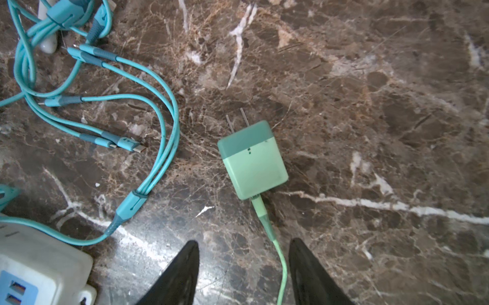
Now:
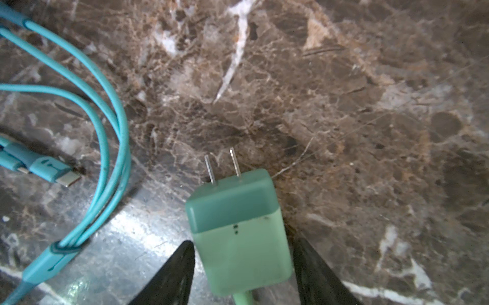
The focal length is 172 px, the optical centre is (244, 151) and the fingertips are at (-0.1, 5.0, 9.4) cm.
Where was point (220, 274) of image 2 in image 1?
[242, 181]
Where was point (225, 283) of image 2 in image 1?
[246, 187]
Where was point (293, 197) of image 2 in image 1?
[285, 141]
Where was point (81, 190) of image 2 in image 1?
[146, 158]
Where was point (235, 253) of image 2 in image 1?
[250, 166]
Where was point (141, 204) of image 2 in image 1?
[185, 161]
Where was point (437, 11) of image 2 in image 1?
[356, 13]
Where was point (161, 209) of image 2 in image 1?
[198, 163]
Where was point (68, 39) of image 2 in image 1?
[137, 63]
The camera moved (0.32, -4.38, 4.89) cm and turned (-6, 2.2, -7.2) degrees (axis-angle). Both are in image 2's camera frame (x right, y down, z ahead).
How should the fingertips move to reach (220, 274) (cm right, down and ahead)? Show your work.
Match in image 1: (242, 181)
Lens distortion: small
Without the rotation = (242, 181) rotated by (6, -2.2, 7.2) degrees = (233, 162)
Parallax in y = 162 - 274 = -112 px
Pixels from centre = 162 - 151 = 11 px
Depth = (focal length × move down - pixels from centre × move ahead) / parallax = (172 × (-4.38) - 11 × 4.89) / (-112) = (-753.36 - 53.79) / (-112) = -807.15 / (-112) = 7.2 cm
Right of the camera ≈ -1.0 cm
Down from the camera ≈ 4.9 cm
Offset = (right, down, depth) - fingertips = (-1.0, 4.9, 7.2) - (-0.1, 5.0, 9.4) = (-0.9, -0.1, -2.2) cm
Would the fingertips close on that exact spot? maybe
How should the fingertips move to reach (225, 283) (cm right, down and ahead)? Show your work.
Match in image 1: (246, 187)
Lens distortion: small
Without the rotation = (246, 187) rotated by (6, -2.2, 7.2) degrees = (236, 168)
Parallax in y = 168 - 283 = -115 px
Pixels from centre = 168 - 151 = 17 px
Depth = (focal length × move down - pixels from centre × move ahead) / parallax = (172 × (-4.38) - 17 × 4.89) / (-115) = (-753.36 - 83.13) / (-115) = -836.49 / (-115) = 7.3 cm
Right of the camera ≈ -0.8 cm
Down from the camera ≈ 5.3 cm
Offset = (right, down, depth) - fingertips = (-0.8, 5.3, 7.3) - (-0.1, 5.0, 9.4) = (-0.7, 0.3, -2.1) cm
Would the fingertips close on that exact spot? yes
